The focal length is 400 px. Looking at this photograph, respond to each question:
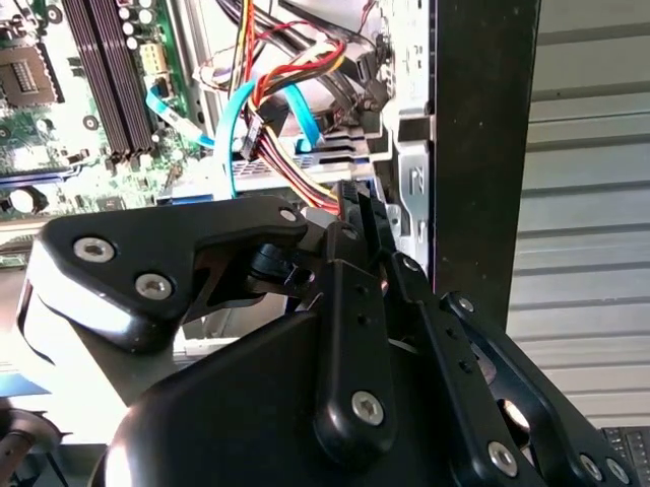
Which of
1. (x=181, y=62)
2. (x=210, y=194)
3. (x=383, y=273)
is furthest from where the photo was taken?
(x=181, y=62)

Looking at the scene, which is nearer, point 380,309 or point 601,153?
point 380,309

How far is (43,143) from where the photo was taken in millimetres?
319

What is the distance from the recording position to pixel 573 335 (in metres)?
0.409

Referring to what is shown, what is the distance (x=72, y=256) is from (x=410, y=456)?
6.8cm

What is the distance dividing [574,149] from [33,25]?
16.47 inches

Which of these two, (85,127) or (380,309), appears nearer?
(380,309)

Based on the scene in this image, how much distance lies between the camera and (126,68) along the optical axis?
28.6 cm

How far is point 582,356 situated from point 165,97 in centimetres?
47.0

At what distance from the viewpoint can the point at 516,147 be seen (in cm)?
15.4

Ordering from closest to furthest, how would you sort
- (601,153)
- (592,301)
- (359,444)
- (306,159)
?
(359,444) → (306,159) → (601,153) → (592,301)

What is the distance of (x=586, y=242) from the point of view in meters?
0.363

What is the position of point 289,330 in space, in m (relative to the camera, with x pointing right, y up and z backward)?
(-0.007, -0.018, -0.082)

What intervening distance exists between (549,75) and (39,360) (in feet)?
1.157

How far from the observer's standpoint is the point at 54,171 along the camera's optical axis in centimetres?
32.6

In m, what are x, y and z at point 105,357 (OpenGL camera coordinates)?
(-0.037, -0.020, -0.067)

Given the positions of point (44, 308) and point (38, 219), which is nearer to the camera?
point (44, 308)

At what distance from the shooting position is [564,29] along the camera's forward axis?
28.8 cm

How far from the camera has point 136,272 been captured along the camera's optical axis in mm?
72

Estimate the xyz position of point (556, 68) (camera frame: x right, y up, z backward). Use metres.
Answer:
(0.175, 0.131, -0.300)

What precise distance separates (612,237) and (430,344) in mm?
359

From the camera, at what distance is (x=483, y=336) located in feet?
0.367

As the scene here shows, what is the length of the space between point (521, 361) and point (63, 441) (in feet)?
1.962
